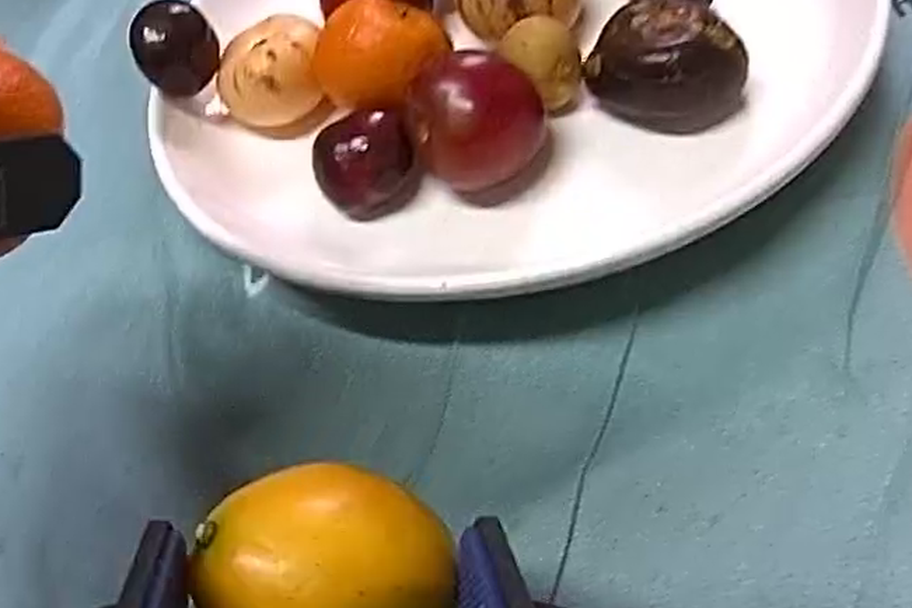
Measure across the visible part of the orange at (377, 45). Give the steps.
Real span ≈ 3.9 cm
Edge pixels: (328, 96), (414, 7)
Apparent span = √((414 − 328)² + (96 − 7)²) = 124 px
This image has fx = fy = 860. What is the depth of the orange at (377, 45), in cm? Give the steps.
Distance from the camera = focal length × real span ÷ apparent span = 860 × 3.9 ÷ 124 = 27.0 cm
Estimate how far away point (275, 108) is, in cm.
27.9
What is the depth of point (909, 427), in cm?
16.7
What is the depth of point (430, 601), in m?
0.12
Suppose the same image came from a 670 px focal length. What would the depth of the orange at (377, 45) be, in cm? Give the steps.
Distance from the camera = focal length × real span ÷ apparent span = 670 × 3.9 ÷ 124 = 21.1 cm
